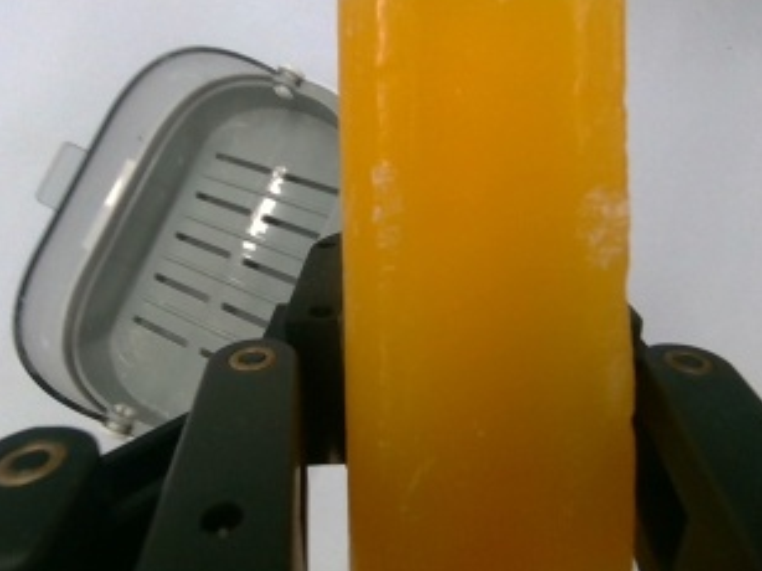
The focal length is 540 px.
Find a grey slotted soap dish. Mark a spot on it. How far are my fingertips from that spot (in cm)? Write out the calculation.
Where the fingertips would meet: pixel (428, 267), depth ≈ 10.8 cm
Grey slotted soap dish: pixel (177, 276), depth ≈ 18.9 cm
Ahead = object depth - fingertip depth = 18.9 - 10.8 = 8.1 cm
Right of the fingertips ≈ -8.4 cm
Down from the fingertips ≈ 0.0 cm
Total distance = sqrt(ahead^2 + right^2 + down^2) = sqrt(8.1^2 + (-8.4)^2 + 0.0^2) = 11.7 cm
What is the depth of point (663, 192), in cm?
22.2
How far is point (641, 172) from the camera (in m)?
0.223
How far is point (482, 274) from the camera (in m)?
0.069
